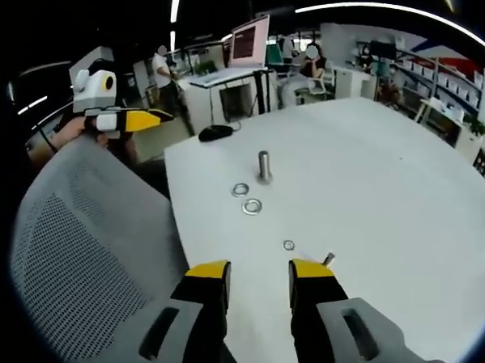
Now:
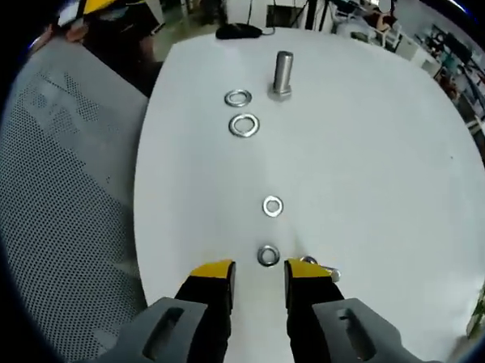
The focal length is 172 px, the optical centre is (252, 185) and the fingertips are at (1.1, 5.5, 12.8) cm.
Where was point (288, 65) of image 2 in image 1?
[267, 159]
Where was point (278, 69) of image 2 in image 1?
[261, 165]
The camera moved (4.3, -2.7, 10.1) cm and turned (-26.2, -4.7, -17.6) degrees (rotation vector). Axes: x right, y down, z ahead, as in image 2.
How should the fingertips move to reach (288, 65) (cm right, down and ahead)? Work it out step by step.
Same point in image 1: (267, 159)
Lens distortion: too large to triangulate
Depth by eye ≈ 15.5 cm
Right of the camera ≈ 4.0 cm
Down from the camera ≈ -13.5 cm
From the fingertips = (right, down, depth) − fingertips = (4.0, -13.5, 15.5) − (1.1, 5.5, 12.8) = (2.9, -19.0, 2.7) cm
Is that point where the fingertips would close? no
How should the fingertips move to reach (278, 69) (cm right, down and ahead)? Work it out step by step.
Same point in image 1: (261, 165)
Lens distortion: too large to triangulate
Depth by eye ≈ 16.5 cm
Right of the camera ≈ 3.0 cm
Down from the camera ≈ -13.6 cm
From the fingertips = (right, down, depth) − fingertips = (3.0, -13.6, 16.5) − (1.1, 5.5, 12.8) = (1.9, -19.1, 3.7) cm
Is that point where the fingertips would close? no
